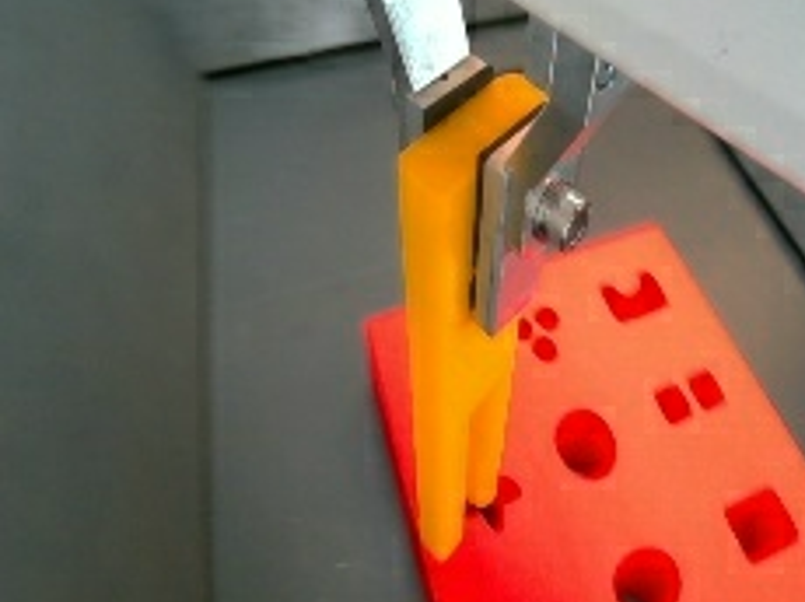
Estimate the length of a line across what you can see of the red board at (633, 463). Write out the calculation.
Real span ≈ 22.8 cm
Edges: (426, 574), (763, 395)
Apparent span = √((763 − 426)² + (574 − 395)²) = 382 px
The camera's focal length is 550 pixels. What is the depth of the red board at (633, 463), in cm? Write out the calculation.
Distance from the camera = focal length × real span / apparent span = 550 × 22.8 / 382 = 32.8 cm
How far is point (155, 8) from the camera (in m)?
0.555
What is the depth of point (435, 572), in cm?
29.2
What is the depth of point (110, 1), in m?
0.500
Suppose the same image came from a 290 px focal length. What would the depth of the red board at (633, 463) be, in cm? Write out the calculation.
Distance from the camera = focal length × real span / apparent span = 290 × 22.8 / 382 = 17.3 cm
